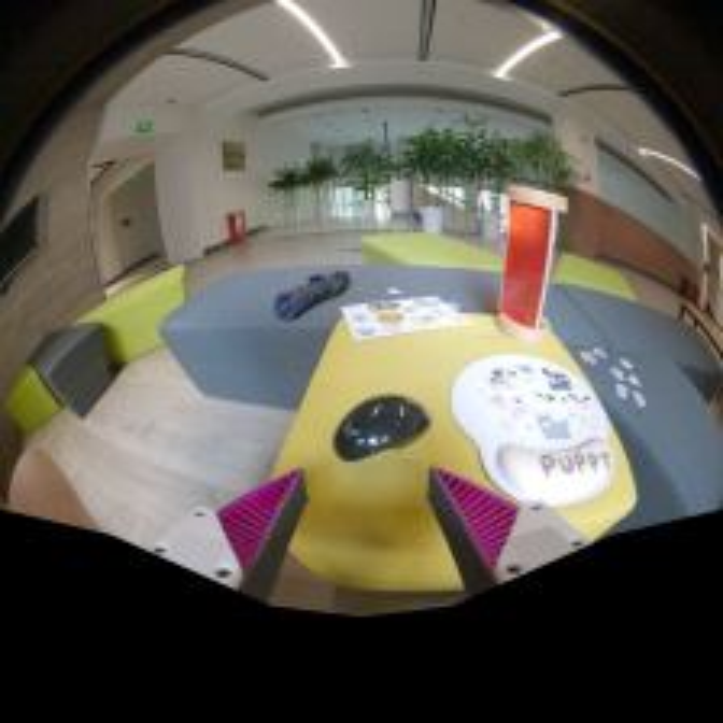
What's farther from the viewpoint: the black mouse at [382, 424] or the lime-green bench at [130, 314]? The lime-green bench
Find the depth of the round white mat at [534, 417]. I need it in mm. 275 millimetres
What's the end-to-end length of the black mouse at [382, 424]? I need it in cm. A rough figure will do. 9 centimetres
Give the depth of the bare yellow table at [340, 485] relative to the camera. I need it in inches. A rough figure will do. 9 inches
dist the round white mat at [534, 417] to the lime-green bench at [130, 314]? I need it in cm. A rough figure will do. 174 centimetres
